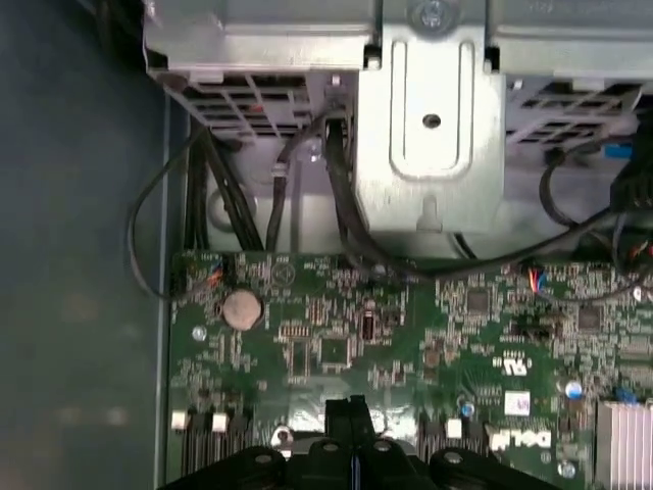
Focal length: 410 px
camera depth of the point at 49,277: 126 millimetres
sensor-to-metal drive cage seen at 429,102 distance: 131 millimetres
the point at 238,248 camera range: 232 millimetres
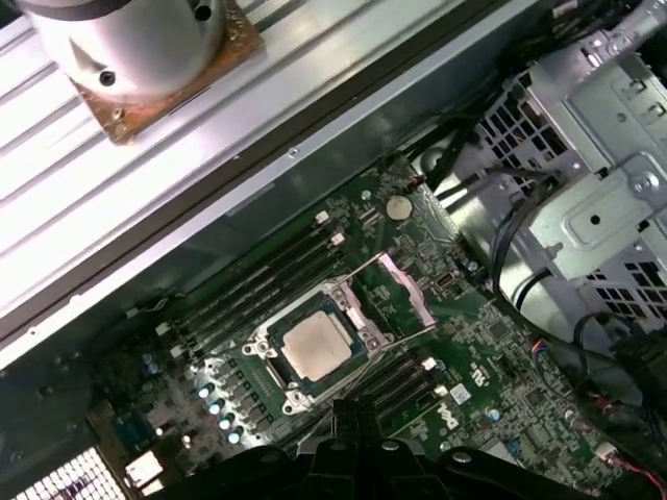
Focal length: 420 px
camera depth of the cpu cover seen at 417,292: 318 millimetres
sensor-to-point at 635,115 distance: 249 millimetres
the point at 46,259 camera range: 352 millimetres
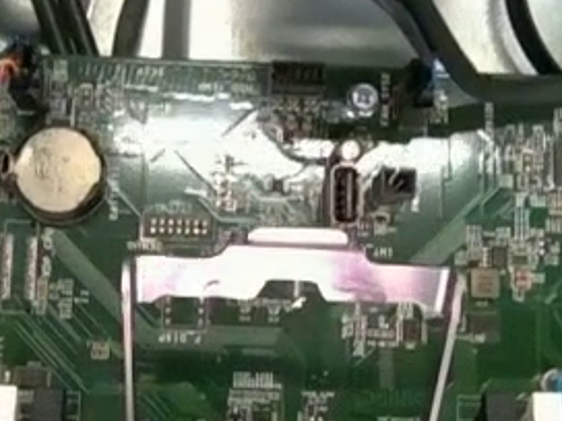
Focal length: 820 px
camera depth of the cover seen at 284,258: 144 millimetres
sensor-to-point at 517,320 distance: 194 millimetres
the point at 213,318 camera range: 188 millimetres
